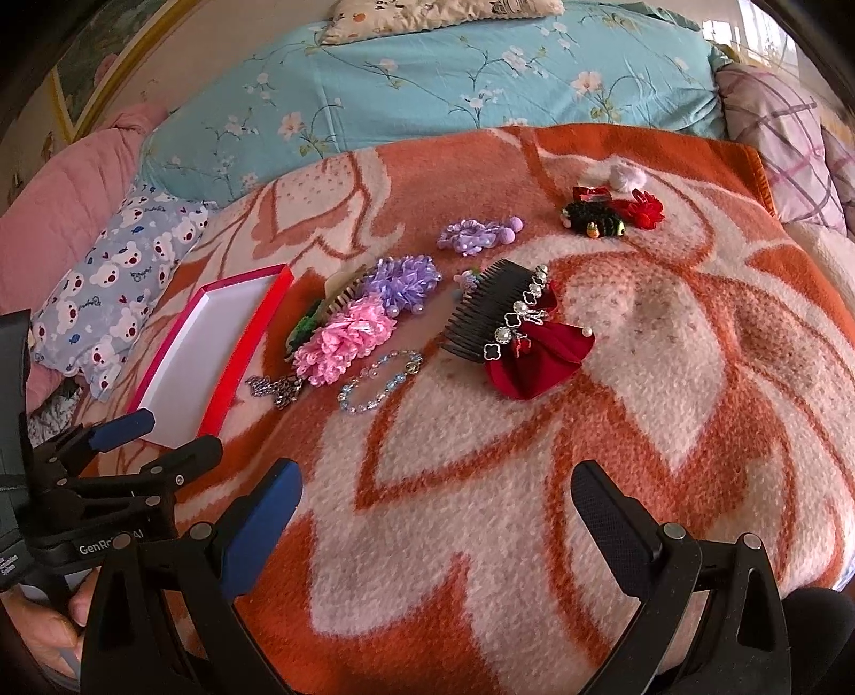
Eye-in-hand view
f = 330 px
Checking: how far is the orange blanket at pixel (437, 561) from the red velvet bow at pixel (538, 360)?
A) 41.8 cm B) 13.7 cm C) 23.9 cm
B
Range to the orange blanket at pixel (437, 561)?
A) 33.9 cm B) 15.8 cm C) 72.8 cm
B
How about the red velvet bow at pixel (538, 360), does it exceed 2 cm across?
A) No B) Yes
B
The red velvet bow at pixel (538, 360) — depth?
A) 20.7 cm B) 13.8 cm
A
